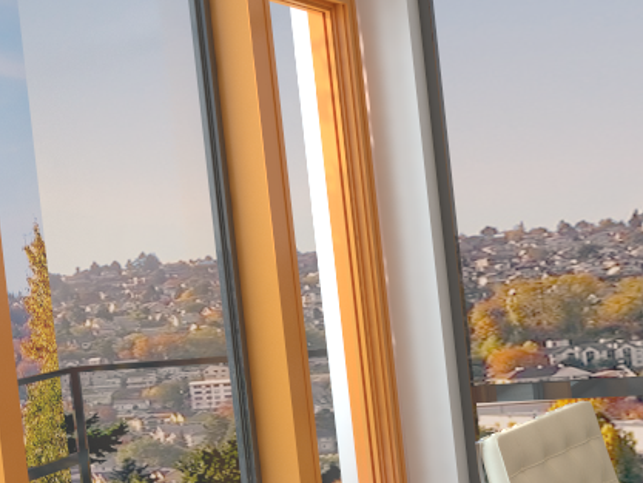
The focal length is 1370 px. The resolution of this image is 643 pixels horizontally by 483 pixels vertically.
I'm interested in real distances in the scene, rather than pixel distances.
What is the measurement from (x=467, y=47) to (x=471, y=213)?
31.0 inches

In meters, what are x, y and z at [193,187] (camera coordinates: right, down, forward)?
(-0.49, -0.21, 5.22)

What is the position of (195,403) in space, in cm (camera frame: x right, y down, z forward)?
(-47, 60, 505)

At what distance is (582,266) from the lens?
6481 mm

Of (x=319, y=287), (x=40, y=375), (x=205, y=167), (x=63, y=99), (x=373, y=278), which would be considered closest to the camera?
(x=40, y=375)

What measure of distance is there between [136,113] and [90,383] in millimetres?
1038

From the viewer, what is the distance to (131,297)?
4.69m

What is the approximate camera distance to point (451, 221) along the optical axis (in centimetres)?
667

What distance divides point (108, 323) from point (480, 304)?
258 centimetres

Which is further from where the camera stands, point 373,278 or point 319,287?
point 373,278

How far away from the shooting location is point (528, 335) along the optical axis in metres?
6.59

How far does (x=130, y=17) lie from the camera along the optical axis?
489 centimetres

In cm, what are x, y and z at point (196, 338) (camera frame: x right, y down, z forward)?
(-47, 36, 511)

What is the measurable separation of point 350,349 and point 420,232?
663 mm

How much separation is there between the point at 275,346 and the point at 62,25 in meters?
1.62

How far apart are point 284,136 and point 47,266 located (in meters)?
1.86

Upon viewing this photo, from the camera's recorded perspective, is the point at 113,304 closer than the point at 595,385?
Yes

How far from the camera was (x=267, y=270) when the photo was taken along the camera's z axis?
17.7 feet

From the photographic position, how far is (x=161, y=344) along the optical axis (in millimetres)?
4854

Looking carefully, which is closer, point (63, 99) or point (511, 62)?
point (63, 99)

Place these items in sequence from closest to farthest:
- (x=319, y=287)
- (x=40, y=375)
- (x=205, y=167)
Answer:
1. (x=40, y=375)
2. (x=205, y=167)
3. (x=319, y=287)

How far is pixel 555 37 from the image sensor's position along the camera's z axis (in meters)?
6.48

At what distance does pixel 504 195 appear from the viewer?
21.6 feet
